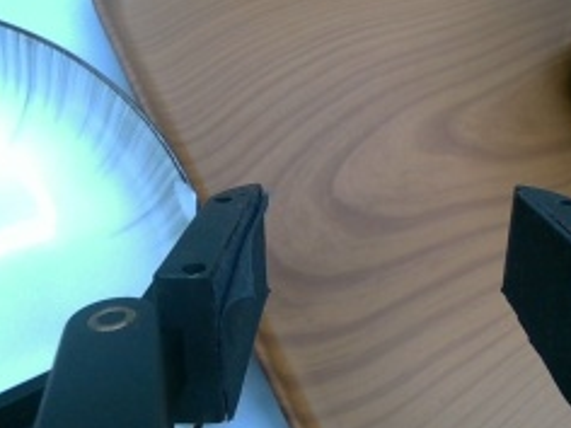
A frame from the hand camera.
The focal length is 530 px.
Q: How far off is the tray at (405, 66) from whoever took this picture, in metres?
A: Somewhere near 0.204 m.
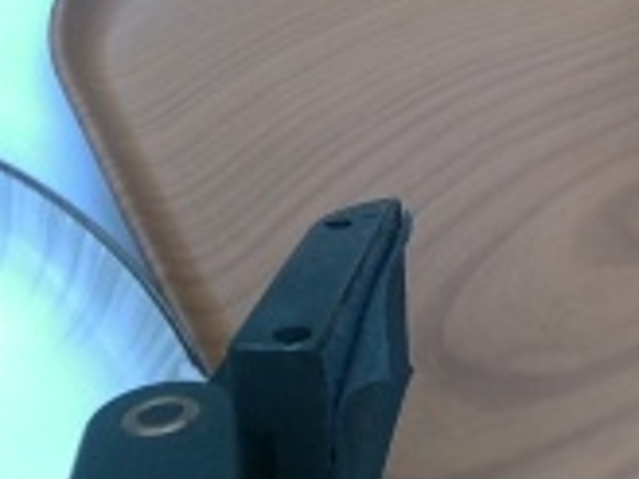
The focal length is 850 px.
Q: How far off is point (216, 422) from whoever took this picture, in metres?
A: Somewhere near 0.072 m.
